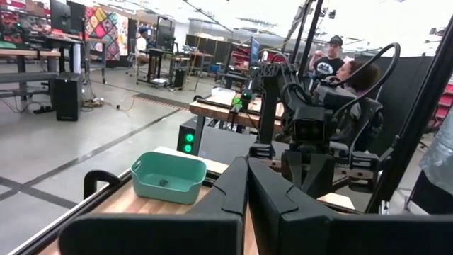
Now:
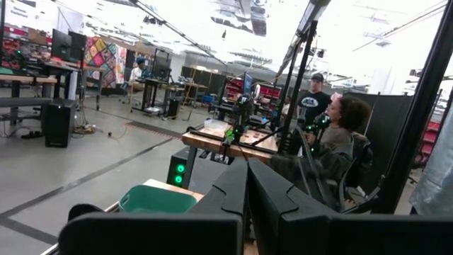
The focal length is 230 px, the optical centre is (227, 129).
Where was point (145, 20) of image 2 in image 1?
out of view
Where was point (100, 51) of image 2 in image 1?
[100, 21]
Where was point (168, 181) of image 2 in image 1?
[178, 149]
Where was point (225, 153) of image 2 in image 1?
[233, 121]
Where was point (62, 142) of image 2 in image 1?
[72, 115]
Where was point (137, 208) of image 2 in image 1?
[149, 174]
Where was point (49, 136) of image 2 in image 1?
[59, 110]
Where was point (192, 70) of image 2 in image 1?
[197, 38]
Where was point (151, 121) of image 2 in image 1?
[158, 92]
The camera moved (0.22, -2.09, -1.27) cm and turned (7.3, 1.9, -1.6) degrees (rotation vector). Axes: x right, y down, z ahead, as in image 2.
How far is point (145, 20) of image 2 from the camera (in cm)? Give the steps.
Match in image 1: out of view, so can't triangulate
Estimated depth: about 533.6 cm
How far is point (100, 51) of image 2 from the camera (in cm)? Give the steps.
Match in image 1: (100, 21)
Lens distortion: small
Corrected for the turn = (100, 21) rotated by (-7.3, -1.9, 1.6) degrees = (99, 50)
Parallax in x = 99 - 100 = -1 px, too small to triangulate
Estimated depth: about 525.3 cm
